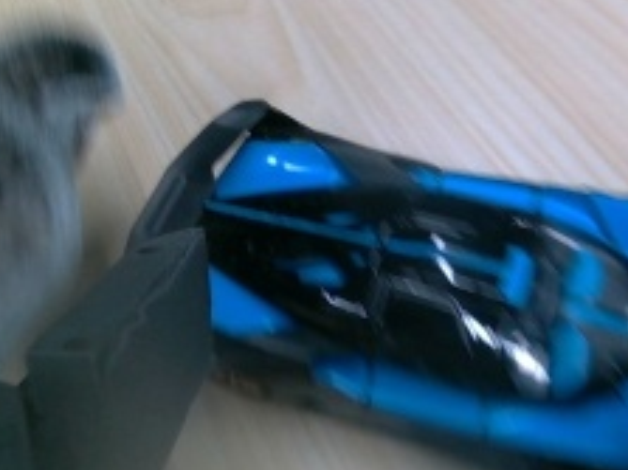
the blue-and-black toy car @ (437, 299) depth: 12 centimetres.
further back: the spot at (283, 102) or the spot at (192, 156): The spot at (283, 102).
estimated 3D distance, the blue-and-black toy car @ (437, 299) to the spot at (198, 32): 15 centimetres.
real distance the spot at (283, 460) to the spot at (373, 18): 15 centimetres.
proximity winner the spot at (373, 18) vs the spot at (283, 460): The spot at (283, 460).
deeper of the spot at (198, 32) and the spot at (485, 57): The spot at (198, 32).
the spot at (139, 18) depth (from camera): 24 centimetres.
